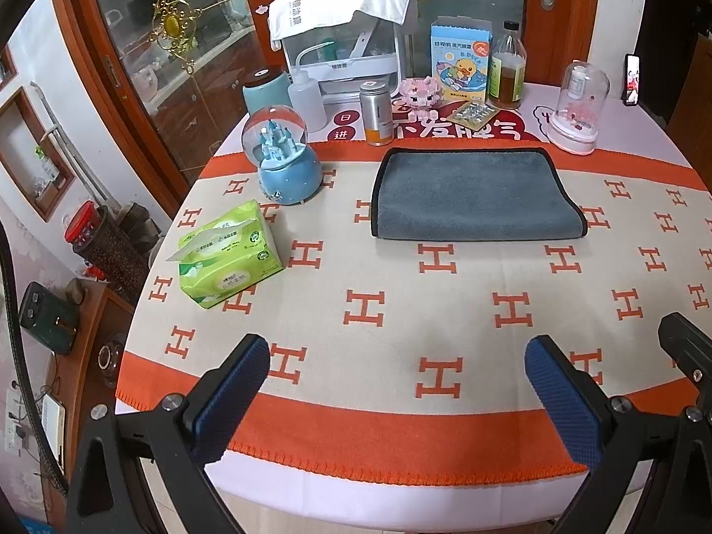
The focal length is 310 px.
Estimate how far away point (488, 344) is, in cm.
31.7
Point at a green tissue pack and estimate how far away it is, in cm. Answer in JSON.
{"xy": [226, 252], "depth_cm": 34.3}
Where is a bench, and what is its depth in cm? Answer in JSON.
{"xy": [445, 311], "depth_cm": 34.6}
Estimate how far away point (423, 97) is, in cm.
53.9
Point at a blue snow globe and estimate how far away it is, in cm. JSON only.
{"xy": [286, 157], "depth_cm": 41.6}
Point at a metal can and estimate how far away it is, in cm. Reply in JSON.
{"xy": [378, 113], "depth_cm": 48.3}
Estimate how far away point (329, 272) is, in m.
0.39
